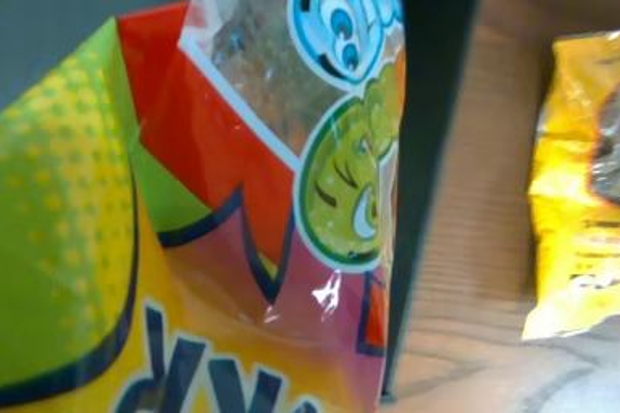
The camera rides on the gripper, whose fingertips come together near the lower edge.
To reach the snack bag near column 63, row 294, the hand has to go left.
